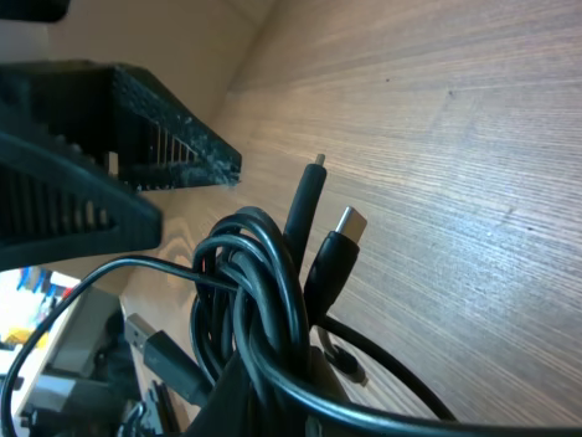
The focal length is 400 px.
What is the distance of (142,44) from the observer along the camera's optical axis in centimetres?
78.0

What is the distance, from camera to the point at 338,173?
0.434 metres

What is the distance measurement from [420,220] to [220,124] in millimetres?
586

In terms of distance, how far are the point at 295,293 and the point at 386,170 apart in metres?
0.311

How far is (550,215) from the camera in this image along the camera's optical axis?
247 millimetres

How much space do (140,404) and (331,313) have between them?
1.087 feet

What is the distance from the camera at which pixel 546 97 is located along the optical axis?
0.280 meters

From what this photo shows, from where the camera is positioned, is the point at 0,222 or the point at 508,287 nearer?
the point at 0,222

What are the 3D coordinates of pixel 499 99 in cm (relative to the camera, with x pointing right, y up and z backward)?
(16.0, 9.1, -31.0)

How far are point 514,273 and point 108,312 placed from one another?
209.4cm

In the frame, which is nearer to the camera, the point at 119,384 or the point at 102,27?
the point at 102,27

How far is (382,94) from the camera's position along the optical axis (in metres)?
0.430

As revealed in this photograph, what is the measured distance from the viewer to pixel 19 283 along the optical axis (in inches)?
73.74

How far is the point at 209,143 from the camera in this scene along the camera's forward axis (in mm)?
186

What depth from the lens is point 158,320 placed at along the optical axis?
2.161 ft

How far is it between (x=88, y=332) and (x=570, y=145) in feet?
7.215

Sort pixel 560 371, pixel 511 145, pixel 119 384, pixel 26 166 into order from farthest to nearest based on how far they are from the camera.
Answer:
pixel 119 384 → pixel 511 145 → pixel 560 371 → pixel 26 166

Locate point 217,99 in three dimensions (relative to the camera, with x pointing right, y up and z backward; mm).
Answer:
(-159, 258, -872)

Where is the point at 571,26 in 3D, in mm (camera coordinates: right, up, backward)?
(200, 137, -288)

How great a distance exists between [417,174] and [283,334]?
0.292 meters

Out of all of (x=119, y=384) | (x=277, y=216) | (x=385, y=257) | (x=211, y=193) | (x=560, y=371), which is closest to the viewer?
(x=560, y=371)

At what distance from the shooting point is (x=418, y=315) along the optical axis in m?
0.289

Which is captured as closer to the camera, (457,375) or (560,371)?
(560,371)
